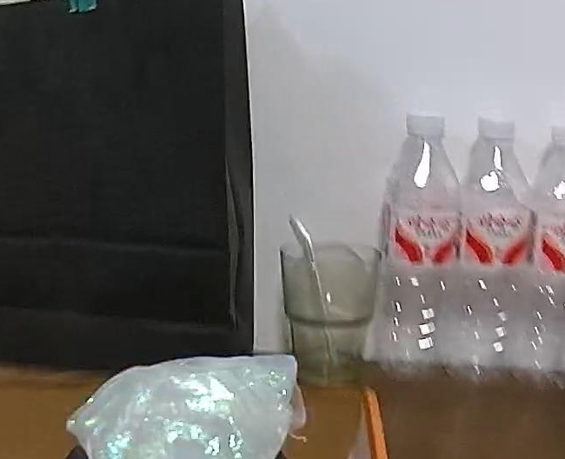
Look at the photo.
What's the spatial distance between the scrunched iridescent plastic bag located at (194, 440) and the black paper bag located at (98, 179) in centimeters? Just the number.
Answer: 39.8
Tell me the distance between pixel (408, 397) and pixel (108, 137). Answer in centimeters. Just the number.
Answer: 32.1
Let me know the depth of pixel (41, 377). Answer in centimeters. Just the number.
Answer: 38.9
Is the scrunched iridescent plastic bag located at (194, 440) or is pixel (77, 310) the farther one from the camera?
Answer: pixel (77, 310)
Report the depth value at the black paper bag located at (98, 179). Answer in centimeters. Just the number.
Answer: 48.9
Give the depth of pixel (290, 51) relative to the camera. Answer in centimeters. Just the number.
Answer: 56.1
Tell me if pixel (209, 132) is beyond 32cm from the camera. (Y/N)
Answer: Y
